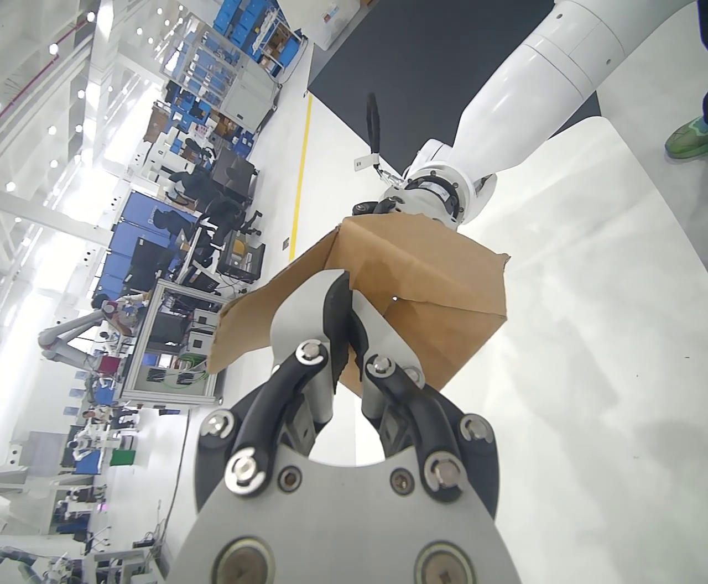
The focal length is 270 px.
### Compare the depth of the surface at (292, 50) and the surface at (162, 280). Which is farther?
The surface at (292, 50)

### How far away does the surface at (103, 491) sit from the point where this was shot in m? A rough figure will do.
About 6.4 m

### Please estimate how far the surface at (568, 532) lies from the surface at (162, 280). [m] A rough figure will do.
About 3.3 m

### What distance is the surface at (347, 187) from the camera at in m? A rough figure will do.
About 2.2 m

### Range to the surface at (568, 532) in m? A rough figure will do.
About 0.3 m

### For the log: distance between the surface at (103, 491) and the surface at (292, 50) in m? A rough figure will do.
About 11.7 m

